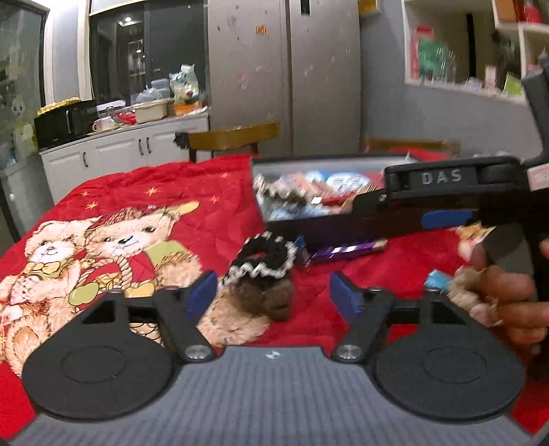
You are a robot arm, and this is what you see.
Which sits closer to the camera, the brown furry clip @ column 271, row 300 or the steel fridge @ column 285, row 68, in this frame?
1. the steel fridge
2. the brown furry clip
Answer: 2. the brown furry clip
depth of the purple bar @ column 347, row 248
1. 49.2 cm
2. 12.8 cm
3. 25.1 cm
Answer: 3. 25.1 cm
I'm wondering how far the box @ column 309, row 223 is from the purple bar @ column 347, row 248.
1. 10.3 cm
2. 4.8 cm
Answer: 2. 4.8 cm
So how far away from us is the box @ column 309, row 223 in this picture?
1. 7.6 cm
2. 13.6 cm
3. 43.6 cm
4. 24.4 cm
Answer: 4. 24.4 cm
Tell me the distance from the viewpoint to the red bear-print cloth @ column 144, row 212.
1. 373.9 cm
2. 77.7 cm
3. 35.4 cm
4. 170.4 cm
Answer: 3. 35.4 cm
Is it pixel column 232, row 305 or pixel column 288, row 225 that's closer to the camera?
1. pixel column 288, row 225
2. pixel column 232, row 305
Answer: 2. pixel column 232, row 305
